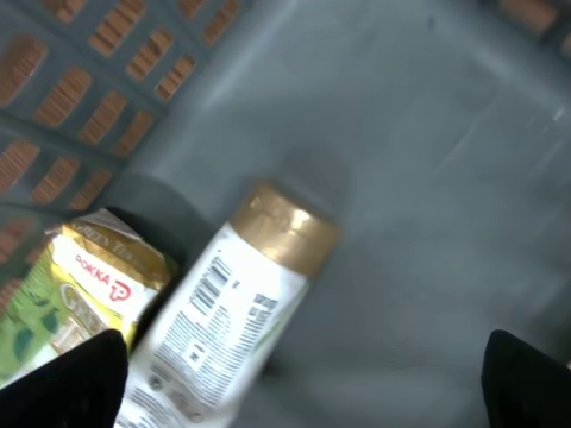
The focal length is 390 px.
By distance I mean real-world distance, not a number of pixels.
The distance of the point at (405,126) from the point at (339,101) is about 3.8 centimeters.
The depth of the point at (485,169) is 19.9 centimeters.
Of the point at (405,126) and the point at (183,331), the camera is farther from the point at (405,126).
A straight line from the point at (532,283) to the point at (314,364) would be 12.0 centimeters long.
